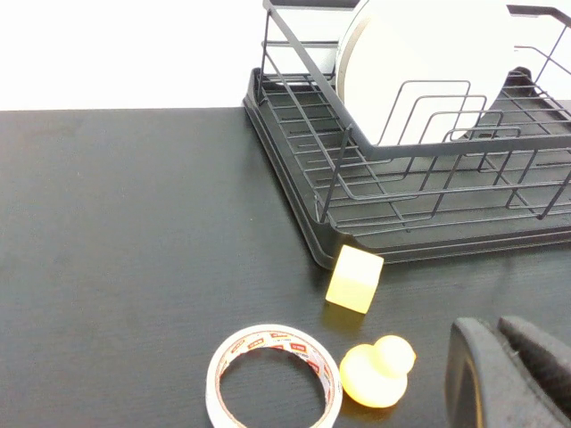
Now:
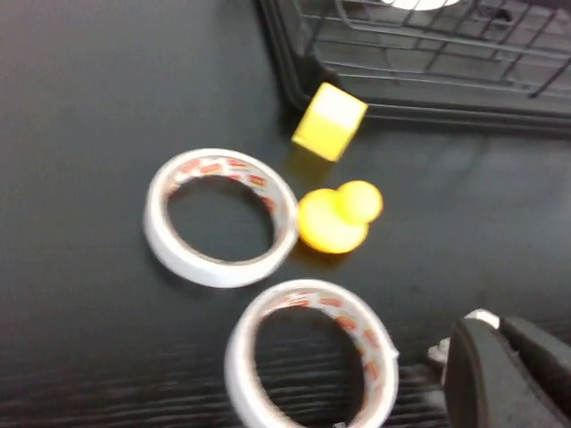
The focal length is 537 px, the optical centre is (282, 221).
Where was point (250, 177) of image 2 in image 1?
[292, 345]
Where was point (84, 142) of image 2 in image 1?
[145, 340]
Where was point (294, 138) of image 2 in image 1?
[326, 297]
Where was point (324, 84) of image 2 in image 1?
[343, 246]
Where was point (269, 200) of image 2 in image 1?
[313, 363]
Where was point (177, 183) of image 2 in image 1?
[227, 362]
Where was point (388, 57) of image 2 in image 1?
[395, 207]
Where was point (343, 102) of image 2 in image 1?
[363, 261]
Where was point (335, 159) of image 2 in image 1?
[367, 310]
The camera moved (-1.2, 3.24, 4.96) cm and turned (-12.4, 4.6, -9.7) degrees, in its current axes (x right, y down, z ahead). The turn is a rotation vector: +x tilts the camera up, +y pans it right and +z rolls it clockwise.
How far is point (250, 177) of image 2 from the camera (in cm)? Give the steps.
Match in image 1: (292, 345)
Lens distortion: small
Corrected for the turn = (292, 345) rotated by (12.4, -4.6, 9.7) degrees = (238, 224)
Disparity in y = 224 - 177 = 47 px
Pixels from centre = 224 - 221 = 3 px
Depth = (focal length * move down - pixels from centre * move ahead) / disparity = (537 * 3.24 - 3 * 4.96) / 47 = (1739.88 - 14.88) / 47 = 1725 / 47 = 36.7 cm
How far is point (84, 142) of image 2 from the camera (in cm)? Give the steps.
Match in image 1: (145, 340)
Lens distortion: small
Corrected for the turn = (145, 340) rotated by (12.4, -4.6, 9.7) degrees = (93, 195)
Disparity in y = 195 - 142 = 53 px
Pixels from centre = 195 - 221 = -26 px
Depth = (focal length * move down - pixels from centre * move ahead) / disparity = (537 * 3.24 - (-26) * 4.96) / 53 = (1739.88 - (-128.96)) / 53 = 1868.84 / 53 = 35.3 cm
